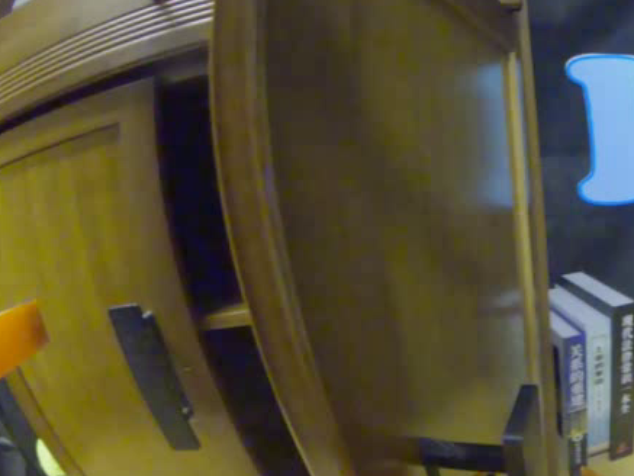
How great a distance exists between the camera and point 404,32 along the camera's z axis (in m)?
0.14

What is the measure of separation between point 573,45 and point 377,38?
724 mm

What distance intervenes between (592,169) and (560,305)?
0.31 metres

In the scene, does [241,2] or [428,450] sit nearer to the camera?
[241,2]

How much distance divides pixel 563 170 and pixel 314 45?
0.69 metres

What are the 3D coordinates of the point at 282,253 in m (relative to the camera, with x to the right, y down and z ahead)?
(-0.007, 0.003, 0.098)

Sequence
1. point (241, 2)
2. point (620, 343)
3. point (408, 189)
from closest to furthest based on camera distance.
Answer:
point (241, 2) < point (408, 189) < point (620, 343)

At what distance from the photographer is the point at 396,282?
0.14m

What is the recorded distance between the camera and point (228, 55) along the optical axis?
9.2 cm

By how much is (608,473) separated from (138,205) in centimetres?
60.0

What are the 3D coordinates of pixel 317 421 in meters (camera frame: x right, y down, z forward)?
(-0.003, 0.047, 0.102)

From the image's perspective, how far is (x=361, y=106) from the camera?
0.12 metres

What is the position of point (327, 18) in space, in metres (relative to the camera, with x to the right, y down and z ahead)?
(-0.004, -0.063, 0.109)

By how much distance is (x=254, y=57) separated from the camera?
91 mm

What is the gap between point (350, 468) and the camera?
104mm

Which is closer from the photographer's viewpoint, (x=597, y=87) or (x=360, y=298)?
(x=360, y=298)

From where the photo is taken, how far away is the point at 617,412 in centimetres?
43.8

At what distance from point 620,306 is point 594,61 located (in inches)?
20.03

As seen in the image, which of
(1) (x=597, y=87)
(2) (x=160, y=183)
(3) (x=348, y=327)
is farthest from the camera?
(1) (x=597, y=87)

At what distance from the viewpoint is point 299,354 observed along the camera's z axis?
10.0 cm

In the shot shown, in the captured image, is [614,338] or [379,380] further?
[614,338]

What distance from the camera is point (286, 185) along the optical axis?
0.10m

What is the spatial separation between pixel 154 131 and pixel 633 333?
0.52 metres
